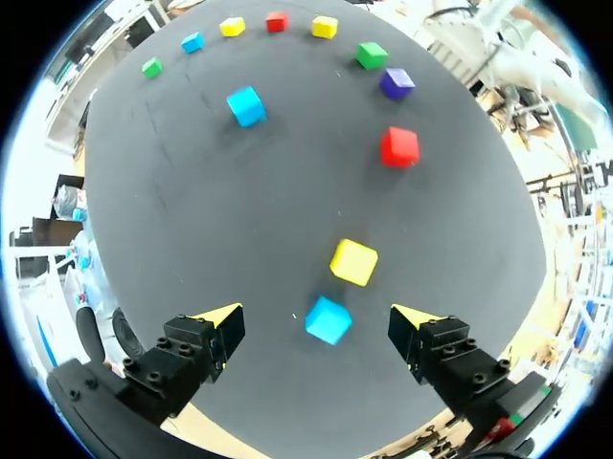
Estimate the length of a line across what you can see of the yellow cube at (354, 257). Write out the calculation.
True size ≈ 3.1 cm
Edges: (346, 279), (360, 245)
Size in pixels = √((360 - 346)² + (279 - 245)²) = 37 px
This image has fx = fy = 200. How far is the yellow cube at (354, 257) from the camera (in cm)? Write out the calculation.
Depth = focal length × true size / size in pixels = 200 × 3.1 / 37 = 16.8 cm
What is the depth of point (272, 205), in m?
0.19
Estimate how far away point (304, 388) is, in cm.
18.8
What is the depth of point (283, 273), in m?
0.19
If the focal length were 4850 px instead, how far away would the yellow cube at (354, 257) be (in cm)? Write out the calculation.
Depth = focal length × true size / size in pixels = 4850 × 3.1 / 37 = 406.4 cm
